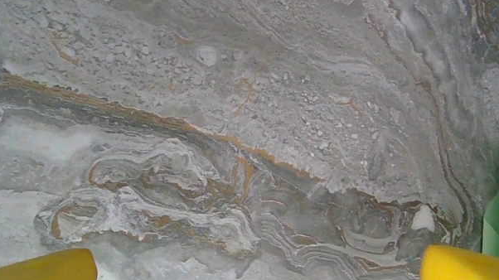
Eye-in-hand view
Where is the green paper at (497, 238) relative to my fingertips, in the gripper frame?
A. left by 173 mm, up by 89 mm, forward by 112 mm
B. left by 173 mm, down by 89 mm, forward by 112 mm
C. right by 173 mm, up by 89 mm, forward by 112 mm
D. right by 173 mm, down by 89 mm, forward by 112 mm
D
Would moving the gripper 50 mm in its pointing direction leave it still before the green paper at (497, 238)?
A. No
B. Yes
B
